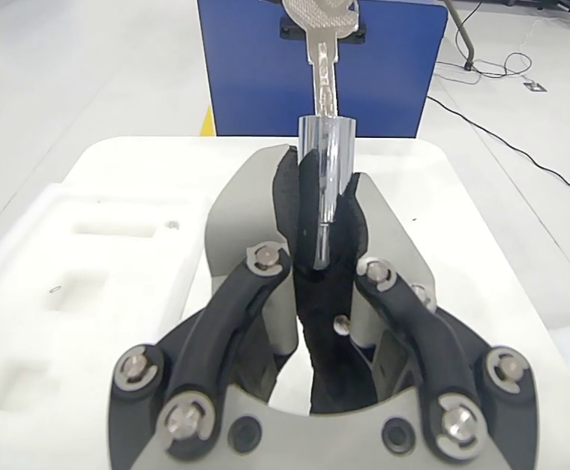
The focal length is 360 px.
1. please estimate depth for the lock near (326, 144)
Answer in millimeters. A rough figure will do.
Roughly 108mm from the viewpoint.
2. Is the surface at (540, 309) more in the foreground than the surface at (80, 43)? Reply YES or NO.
YES
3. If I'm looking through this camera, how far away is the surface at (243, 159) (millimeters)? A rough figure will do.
Its depth is about 578mm.
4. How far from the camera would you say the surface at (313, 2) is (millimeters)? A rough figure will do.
The depth is 116mm.
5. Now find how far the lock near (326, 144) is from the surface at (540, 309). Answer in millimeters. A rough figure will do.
I get 1280mm.
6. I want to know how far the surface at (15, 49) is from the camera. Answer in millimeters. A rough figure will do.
Estimated at 2347mm.
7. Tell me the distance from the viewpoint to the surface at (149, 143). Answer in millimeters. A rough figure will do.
Depth: 605mm.
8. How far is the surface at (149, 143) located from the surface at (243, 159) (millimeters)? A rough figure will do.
163mm or so.
